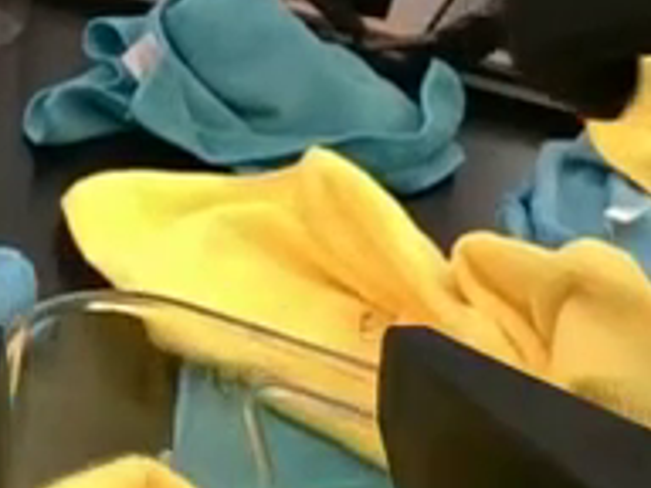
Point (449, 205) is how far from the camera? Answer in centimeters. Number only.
60.0

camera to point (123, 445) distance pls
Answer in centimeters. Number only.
34.6

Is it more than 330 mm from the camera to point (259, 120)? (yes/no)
yes

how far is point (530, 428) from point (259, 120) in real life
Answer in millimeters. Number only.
505

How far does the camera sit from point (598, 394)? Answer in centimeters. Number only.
31.6

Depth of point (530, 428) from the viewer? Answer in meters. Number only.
0.085

